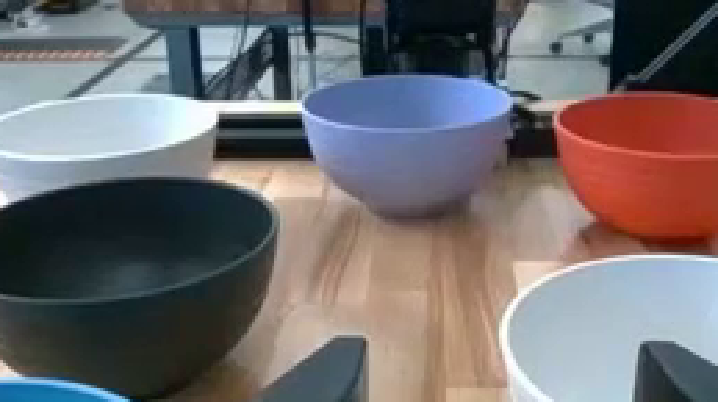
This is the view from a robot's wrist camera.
Quick one: is the lavender bowl at x=408, y=134 under 30 cm wide? (Y/N)
Y
Which object lies further away from the lens, the black bowl at x=112, y=273 or the lavender bowl at x=408, y=134?
The lavender bowl
